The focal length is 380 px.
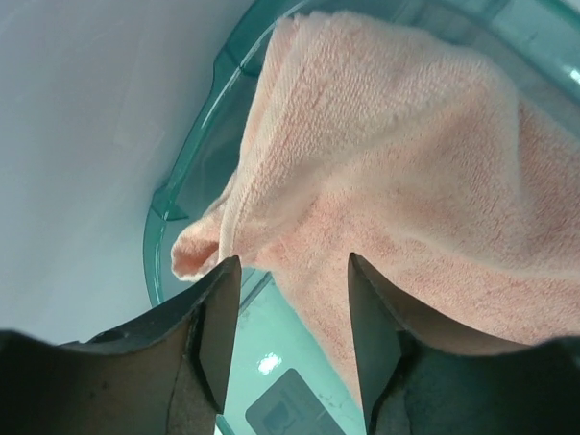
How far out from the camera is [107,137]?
16.2cm

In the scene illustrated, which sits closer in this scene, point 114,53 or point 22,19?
point 22,19

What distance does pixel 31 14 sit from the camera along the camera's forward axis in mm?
108

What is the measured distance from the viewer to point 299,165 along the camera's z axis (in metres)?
0.15

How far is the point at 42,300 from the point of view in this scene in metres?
0.23

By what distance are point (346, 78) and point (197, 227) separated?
11.4 centimetres

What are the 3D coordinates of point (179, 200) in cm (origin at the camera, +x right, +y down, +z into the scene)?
(-6.1, -1.0, 20.9)

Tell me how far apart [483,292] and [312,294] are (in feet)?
0.32

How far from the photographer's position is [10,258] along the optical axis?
0.18 meters

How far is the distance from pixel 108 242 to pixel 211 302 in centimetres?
15.1

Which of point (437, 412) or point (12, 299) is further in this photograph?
point (12, 299)

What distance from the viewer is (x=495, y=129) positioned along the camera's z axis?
12.8 cm

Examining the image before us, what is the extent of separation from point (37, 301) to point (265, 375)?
0.499 feet

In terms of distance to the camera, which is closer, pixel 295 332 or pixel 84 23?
pixel 84 23

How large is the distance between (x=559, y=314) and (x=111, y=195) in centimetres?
21.2

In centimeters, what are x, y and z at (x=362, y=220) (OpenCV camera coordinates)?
(3.6, 0.1, 18.5)

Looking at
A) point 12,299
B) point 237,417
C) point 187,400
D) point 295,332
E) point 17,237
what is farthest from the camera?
point 295,332

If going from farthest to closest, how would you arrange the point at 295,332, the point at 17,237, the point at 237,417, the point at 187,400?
the point at 295,332, the point at 237,417, the point at 17,237, the point at 187,400

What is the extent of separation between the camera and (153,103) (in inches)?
6.44

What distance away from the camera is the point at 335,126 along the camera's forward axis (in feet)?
0.44

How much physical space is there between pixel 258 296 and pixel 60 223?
16.1cm

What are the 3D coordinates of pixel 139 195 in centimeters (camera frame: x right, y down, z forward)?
(-8.3, -1.2, 20.8)

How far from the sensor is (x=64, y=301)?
24.3 cm
